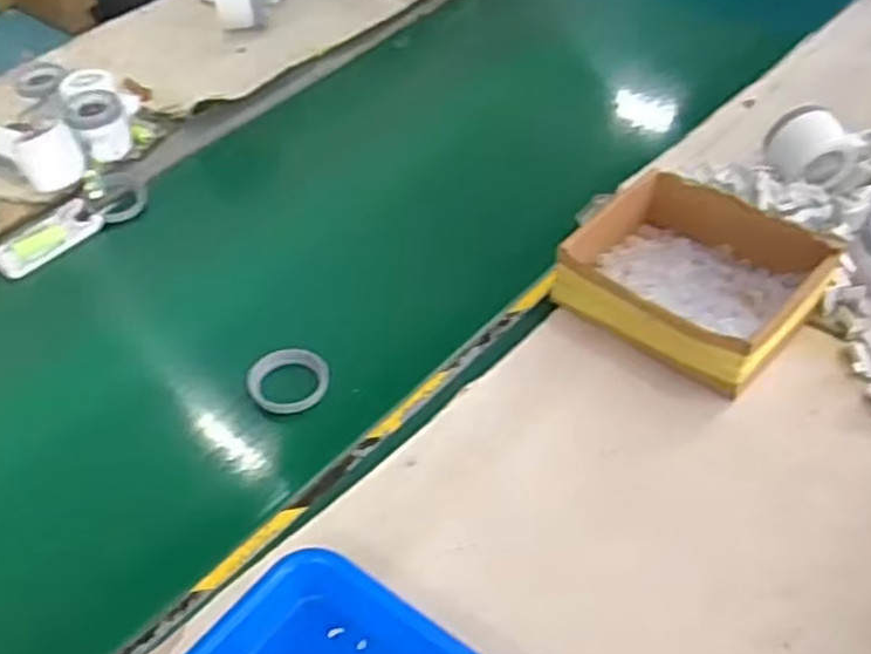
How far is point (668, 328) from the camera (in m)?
0.61
